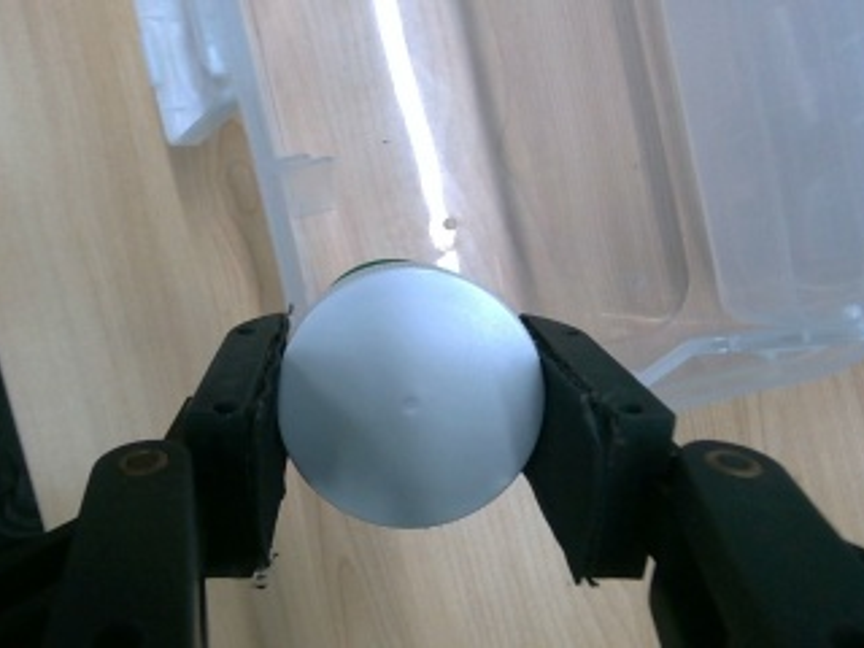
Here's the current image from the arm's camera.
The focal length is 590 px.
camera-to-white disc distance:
8.4 cm
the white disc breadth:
3.8 cm
